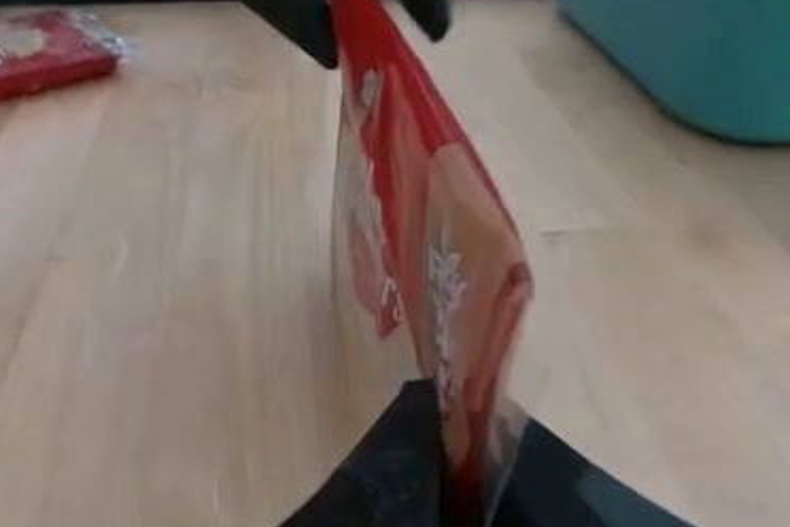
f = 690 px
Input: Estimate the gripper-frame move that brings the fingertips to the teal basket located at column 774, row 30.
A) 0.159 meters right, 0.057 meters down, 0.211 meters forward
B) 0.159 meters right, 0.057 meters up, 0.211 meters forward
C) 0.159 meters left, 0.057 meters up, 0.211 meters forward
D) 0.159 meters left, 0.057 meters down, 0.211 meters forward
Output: B) 0.159 meters right, 0.057 meters up, 0.211 meters forward
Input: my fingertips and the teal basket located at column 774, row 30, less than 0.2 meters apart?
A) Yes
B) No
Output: B) No
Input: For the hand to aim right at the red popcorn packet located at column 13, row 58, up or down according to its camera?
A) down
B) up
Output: B) up
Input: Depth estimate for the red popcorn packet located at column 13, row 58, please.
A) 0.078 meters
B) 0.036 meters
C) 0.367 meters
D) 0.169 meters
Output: C) 0.367 meters
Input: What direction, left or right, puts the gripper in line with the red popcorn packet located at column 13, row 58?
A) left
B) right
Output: A) left
